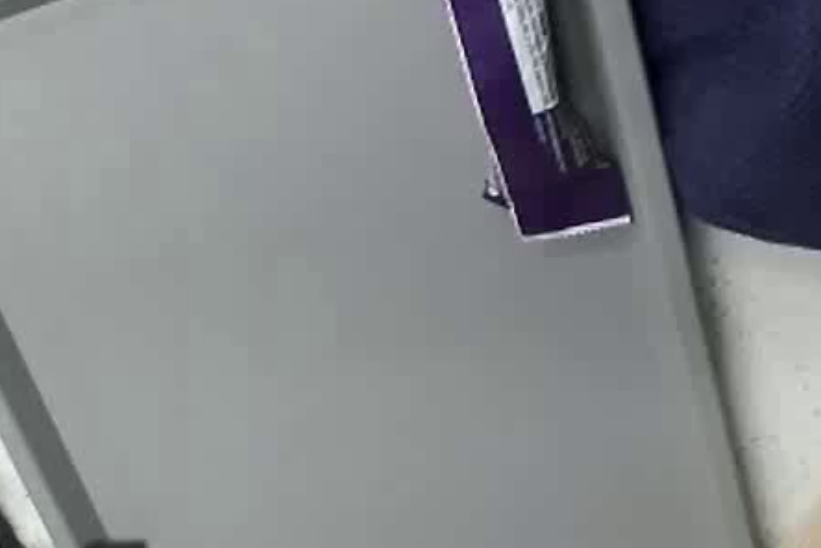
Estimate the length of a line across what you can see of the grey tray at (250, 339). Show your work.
Actual span: about 30.2 cm
Edge pixels: (0, 431), (685, 242)
Span in the image = sqrt((685 - 0)^2 + (431 - 242)^2) = 711 px
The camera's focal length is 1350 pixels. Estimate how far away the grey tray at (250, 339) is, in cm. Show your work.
Depth = focal length * actual span / span in the image = 1350 * 30.2 / 711 = 57.3 cm
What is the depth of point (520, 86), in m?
0.464
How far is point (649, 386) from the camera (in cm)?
54.4
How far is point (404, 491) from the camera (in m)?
0.597
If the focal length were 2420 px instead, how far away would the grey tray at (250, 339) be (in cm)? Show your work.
Depth = focal length * actual span / span in the image = 2420 * 30.2 / 711 = 102.8 cm
